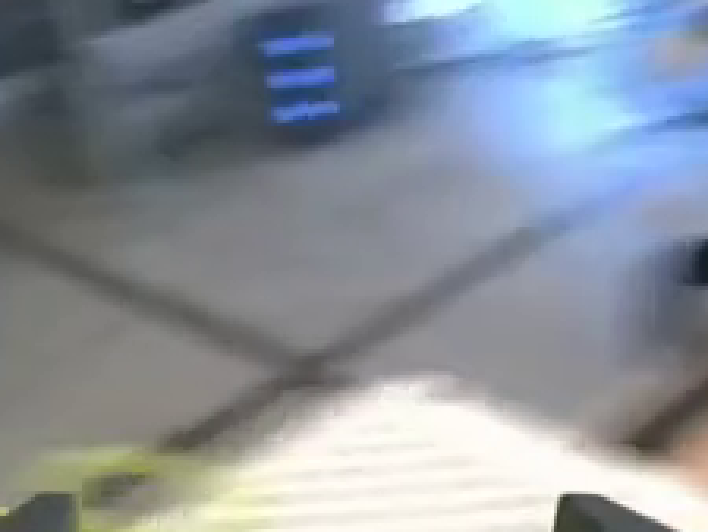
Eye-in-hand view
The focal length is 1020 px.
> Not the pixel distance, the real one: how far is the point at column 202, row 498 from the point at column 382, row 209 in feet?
9.9ft
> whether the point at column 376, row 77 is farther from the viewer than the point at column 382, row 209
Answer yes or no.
yes
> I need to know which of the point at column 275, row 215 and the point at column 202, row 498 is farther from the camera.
the point at column 275, row 215
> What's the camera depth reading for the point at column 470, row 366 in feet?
7.8ft
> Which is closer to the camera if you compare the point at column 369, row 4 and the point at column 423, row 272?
the point at column 423, row 272
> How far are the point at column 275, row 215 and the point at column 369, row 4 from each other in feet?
3.2ft
